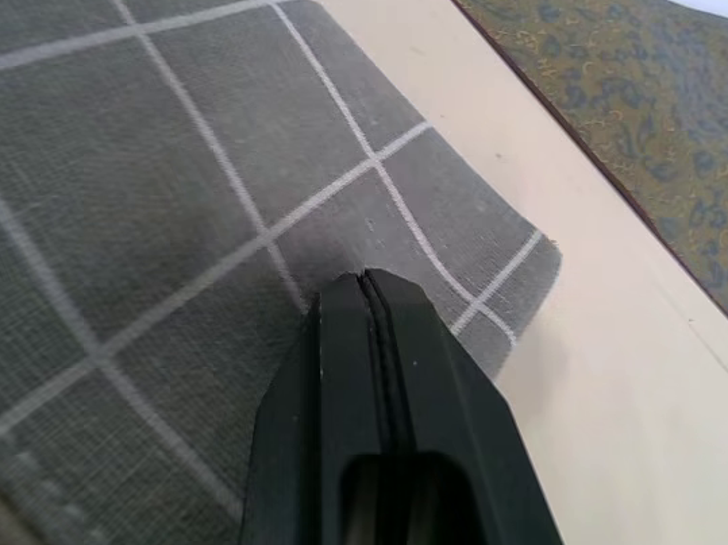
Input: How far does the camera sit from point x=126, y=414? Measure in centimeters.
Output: approximately 7.3 cm
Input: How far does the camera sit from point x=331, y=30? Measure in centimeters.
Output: approximately 12.2 cm
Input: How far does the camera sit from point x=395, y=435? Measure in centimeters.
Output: approximately 6.1 cm
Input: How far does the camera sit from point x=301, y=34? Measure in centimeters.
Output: approximately 11.5 cm
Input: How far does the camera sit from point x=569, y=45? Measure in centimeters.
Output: approximately 27.4 cm
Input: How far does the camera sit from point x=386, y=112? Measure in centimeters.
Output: approximately 12.4 cm
